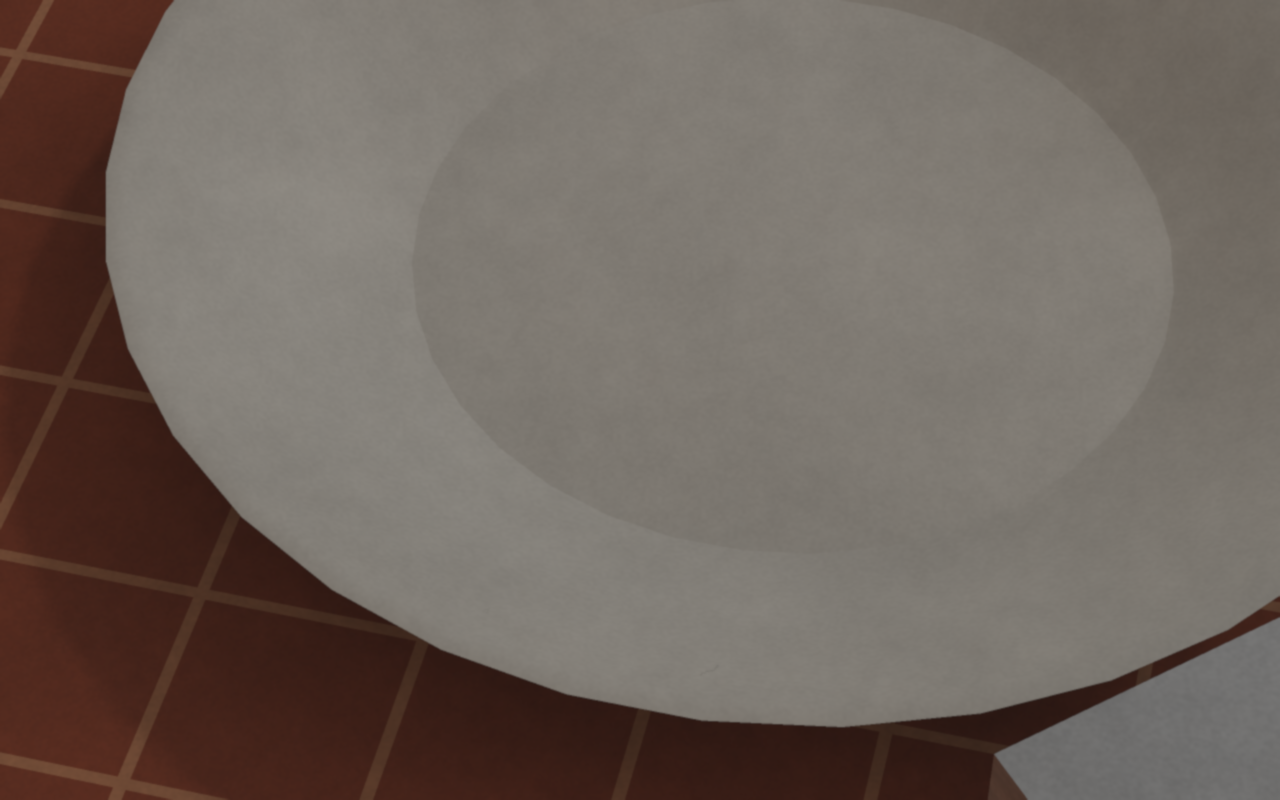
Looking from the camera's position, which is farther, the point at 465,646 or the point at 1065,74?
the point at 1065,74

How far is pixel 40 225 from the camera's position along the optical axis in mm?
476

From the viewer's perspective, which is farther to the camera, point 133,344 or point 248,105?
point 248,105

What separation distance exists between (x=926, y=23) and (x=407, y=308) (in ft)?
0.333

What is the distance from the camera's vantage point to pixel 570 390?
44.8cm

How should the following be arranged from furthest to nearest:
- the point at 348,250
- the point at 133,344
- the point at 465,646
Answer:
1. the point at 348,250
2. the point at 133,344
3. the point at 465,646

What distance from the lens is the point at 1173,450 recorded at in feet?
1.427

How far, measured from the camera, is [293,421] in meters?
0.429

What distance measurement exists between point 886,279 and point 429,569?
93 mm

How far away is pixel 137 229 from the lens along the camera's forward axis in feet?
1.453

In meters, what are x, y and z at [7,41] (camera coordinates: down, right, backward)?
(-0.058, -0.103, -0.503)

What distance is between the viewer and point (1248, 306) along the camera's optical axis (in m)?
0.452

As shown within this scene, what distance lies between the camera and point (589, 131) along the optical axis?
0.483 metres

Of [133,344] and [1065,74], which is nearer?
[133,344]

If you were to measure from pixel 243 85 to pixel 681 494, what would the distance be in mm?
96

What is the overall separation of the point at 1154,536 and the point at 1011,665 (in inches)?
1.43

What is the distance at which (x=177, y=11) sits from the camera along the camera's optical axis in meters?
0.472

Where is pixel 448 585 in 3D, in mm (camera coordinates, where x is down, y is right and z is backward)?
(24, -25, -406)

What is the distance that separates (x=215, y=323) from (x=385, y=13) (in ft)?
0.242

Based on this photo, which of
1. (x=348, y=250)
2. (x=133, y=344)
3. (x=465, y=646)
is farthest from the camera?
(x=348, y=250)

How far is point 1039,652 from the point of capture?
1.301 ft

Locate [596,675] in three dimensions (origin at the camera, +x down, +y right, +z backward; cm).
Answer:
(3.5, -0.5, -39.1)

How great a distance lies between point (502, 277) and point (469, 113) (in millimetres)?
35
